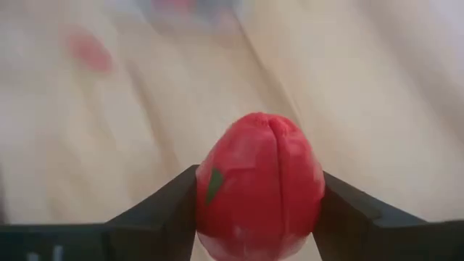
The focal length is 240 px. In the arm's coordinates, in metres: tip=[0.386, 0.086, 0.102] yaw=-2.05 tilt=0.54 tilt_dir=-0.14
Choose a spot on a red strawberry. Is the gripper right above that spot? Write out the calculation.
Red strawberry: pixel (262, 185)
Going straight down, the gripper lands at: (252, 171)
Error right in the picture ≈ 0.006 m
Error up in the picture ≈ -0.003 m
Picture right, in the arm's axes = (cos(yaw), sin(yaw)) = (cos(-2.05), sin(-2.05)) = (-0.461, -0.887)
Picture up, in the arm's axes = (-sin(yaw), cos(yaw)) = (0.887, -0.461)
Move = error right * picture right + error up * picture up = 0.006 * (-0.461, -0.887) + (-0.003) * (0.887, -0.461) = (-0.005, -0.004) m
Goal = tip + move = (0.386, 0.086) + (-0.005, -0.004) = (0.381, 0.082) m
Distance to move = sqrt((-0.005)^2 + (-0.004)^2) = 0.006 m
Lined up (within 0.02 m)? 0.006 < 0.02, so yes
